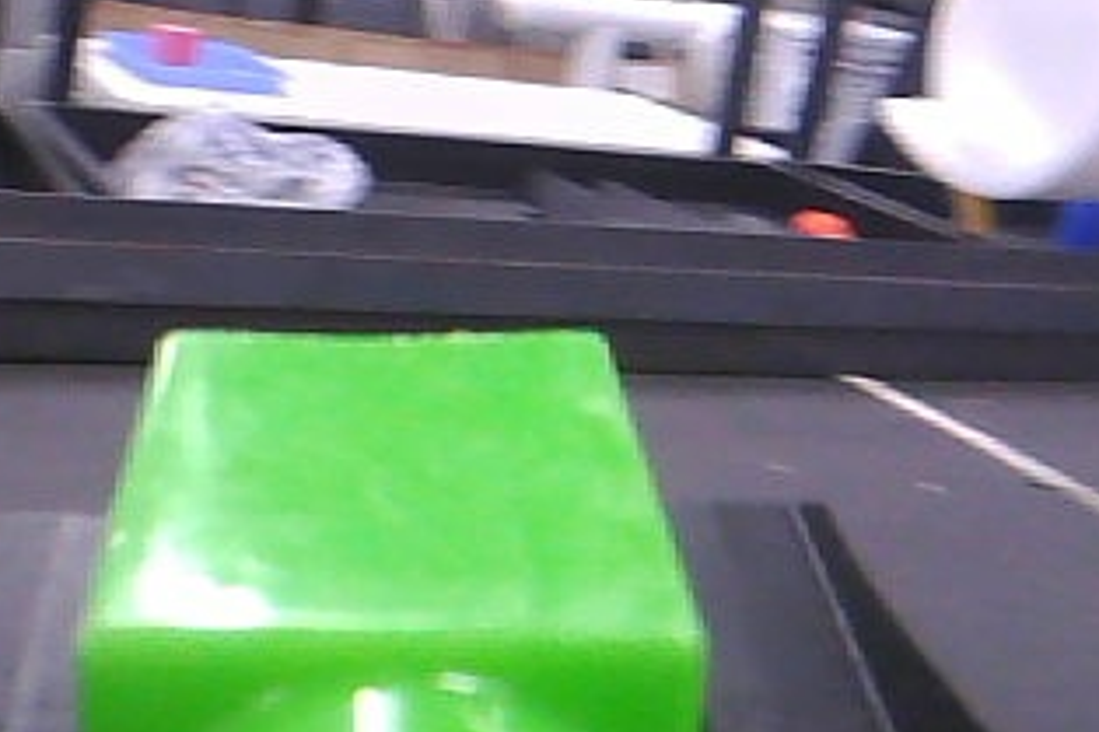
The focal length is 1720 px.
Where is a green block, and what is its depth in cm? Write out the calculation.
Pixel: (397, 635)
Endpoints: (82, 689), (701, 689)
Size in pixels = 701 - 82 = 619 px
Actual size ≈ 3.4 cm
Distance from the camera = focal length · actual size / size in pixels = 1720 · 3.4 / 619 = 9.4 cm
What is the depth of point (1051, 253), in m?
1.572
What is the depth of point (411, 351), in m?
0.129
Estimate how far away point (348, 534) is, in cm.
10.3
